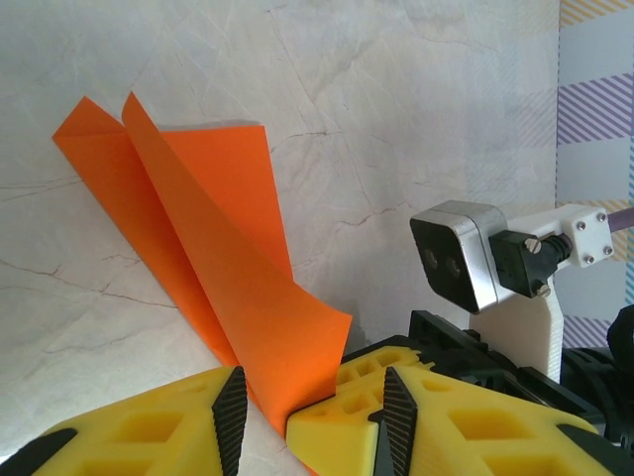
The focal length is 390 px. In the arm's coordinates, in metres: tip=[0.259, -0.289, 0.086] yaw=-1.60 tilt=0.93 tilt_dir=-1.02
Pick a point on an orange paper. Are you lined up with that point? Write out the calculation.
Orange paper: at (218, 269)
Going straight down, the gripper lands at: (171, 339)
Error right in the image ≈ 0.004 m
Error up in the image ≈ 0.025 m
Image right, in the arm's axes = (cos(yaw), sin(yaw)) = (cos(-1.60), sin(-1.60)) = (-0.029, -1.000)
Image up, in the arm's axes = (-sin(yaw), cos(yaw)) = (1.000, -0.029)
Move = error right × image right + error up × image up = 0.004 × (-0.029, -1.000) + 0.025 × (1.000, -0.029) = (0.025, -0.005) m
Target = tip + move = (0.259, -0.289) + (0.025, -0.005) = (0.284, -0.294) m
Distance to move = √(0.025² + (-0.005)²) = 0.025 m
Lined up (within 0.02 m)? 0.025 ≥ 0.02, so no
